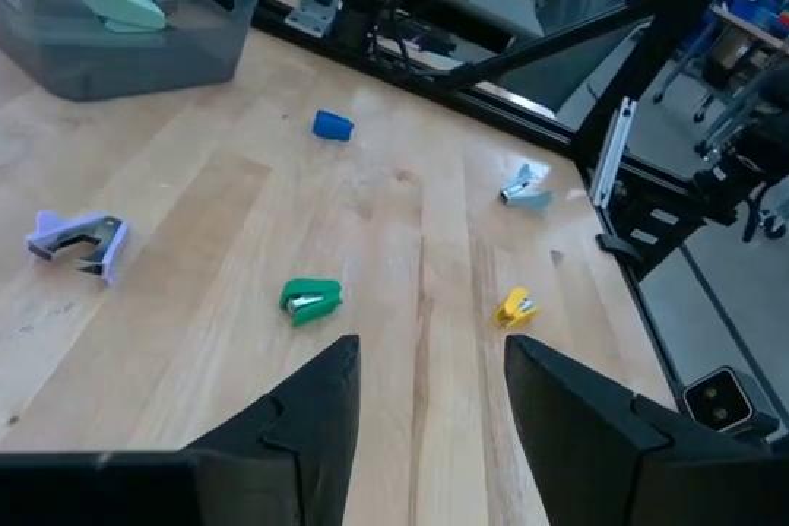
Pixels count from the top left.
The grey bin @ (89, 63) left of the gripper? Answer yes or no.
Yes

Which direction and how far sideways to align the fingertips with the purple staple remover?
Left: 183 mm

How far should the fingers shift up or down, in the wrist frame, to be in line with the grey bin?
Up: 80 mm

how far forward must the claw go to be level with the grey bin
Approx. 288 mm

